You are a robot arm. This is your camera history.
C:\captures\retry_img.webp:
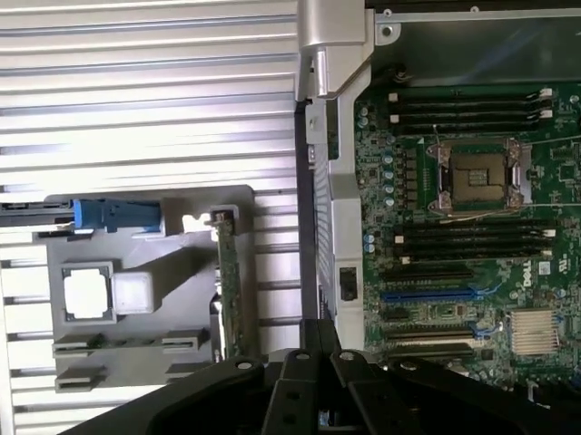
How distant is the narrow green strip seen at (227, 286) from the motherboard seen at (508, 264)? 27.8 centimetres.
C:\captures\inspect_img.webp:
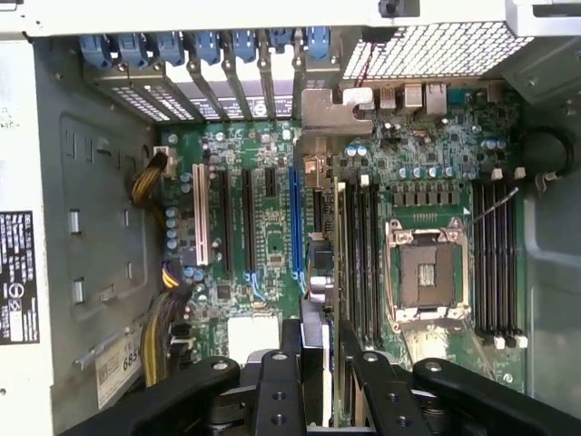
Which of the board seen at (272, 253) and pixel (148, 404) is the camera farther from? The board seen at (272, 253).
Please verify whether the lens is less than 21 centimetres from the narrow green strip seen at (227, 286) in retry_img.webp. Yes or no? No.
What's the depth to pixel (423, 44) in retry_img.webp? 24.8 centimetres.
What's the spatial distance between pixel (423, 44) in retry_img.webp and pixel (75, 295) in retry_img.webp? 38.6 centimetres.
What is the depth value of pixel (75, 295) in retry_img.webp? 35.9 centimetres.
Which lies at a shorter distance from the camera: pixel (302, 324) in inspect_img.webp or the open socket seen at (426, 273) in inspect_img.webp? Pixel (302, 324) in inspect_img.webp.
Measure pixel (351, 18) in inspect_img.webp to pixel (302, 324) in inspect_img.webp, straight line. 13.8 centimetres.
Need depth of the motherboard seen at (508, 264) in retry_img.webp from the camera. 35.7 centimetres.
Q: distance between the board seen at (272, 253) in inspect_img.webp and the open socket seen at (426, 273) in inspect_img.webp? 14.0 centimetres.
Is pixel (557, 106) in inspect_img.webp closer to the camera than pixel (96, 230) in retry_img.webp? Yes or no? Yes.
